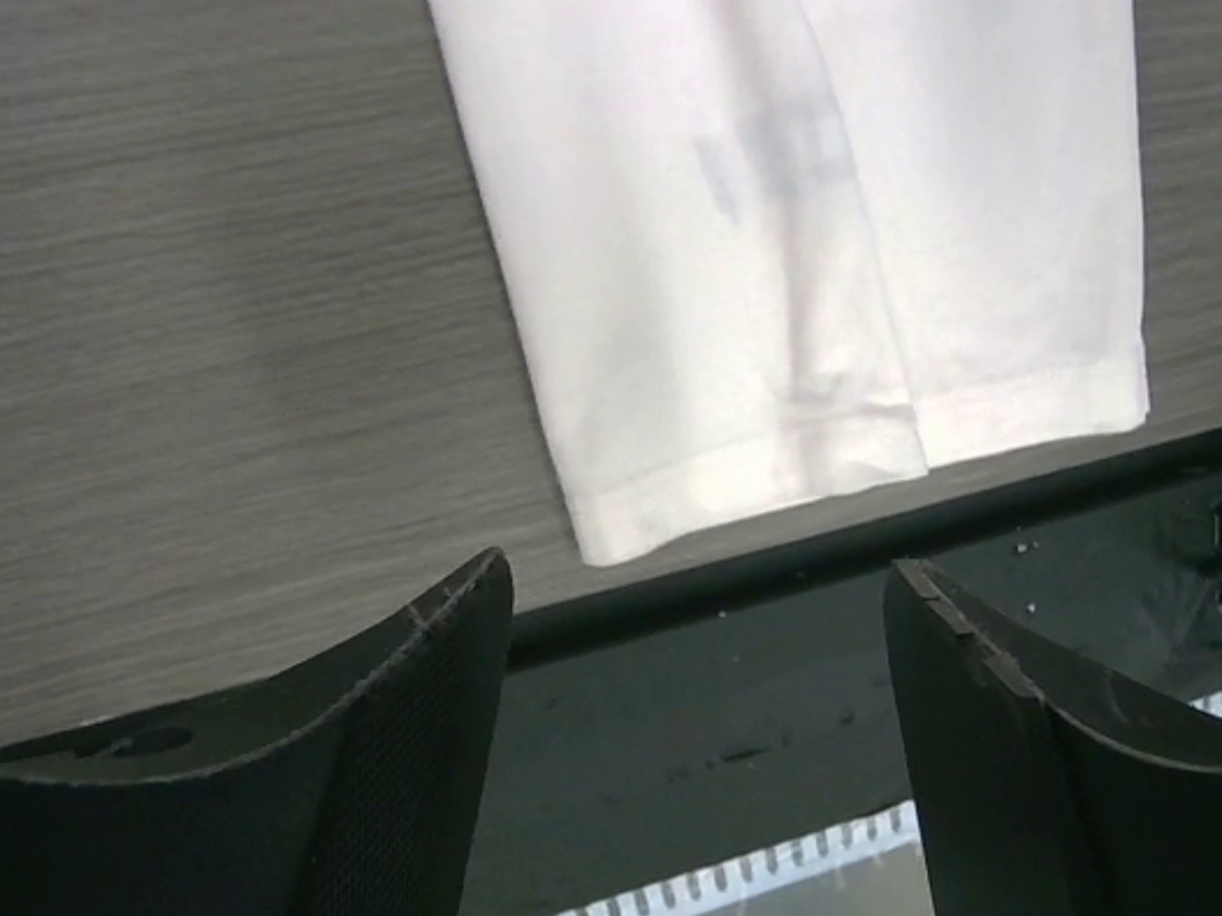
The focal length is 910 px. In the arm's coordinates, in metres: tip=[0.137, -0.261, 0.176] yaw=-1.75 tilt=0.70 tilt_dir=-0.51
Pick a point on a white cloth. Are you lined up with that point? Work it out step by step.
White cloth: at (808, 170)
Going straight down, the gripper lands at: (583, 426)
Error right in the picture ≈ 0.077 m
Error up in the picture ≈ 0.082 m
Picture right, in the arm's axes = (cos(yaw), sin(yaw)) = (cos(-1.75), sin(-1.75)) = (-0.178, -0.984)
Picture up, in the arm's axes = (-sin(yaw), cos(yaw)) = (0.984, -0.178)
Move = error right × picture right + error up × picture up = 0.077 × (-0.178, -0.984) + 0.082 × (0.984, -0.178) = (0.067, -0.090) m
New position = tip + move = (0.137, -0.261) + (0.067, -0.090) = (0.204, -0.351) m
Distance to move = √(0.067² + (-0.090)²) = 0.112 m
Lined up (within 0.02 m)? 0.112 ≥ 0.02, so no
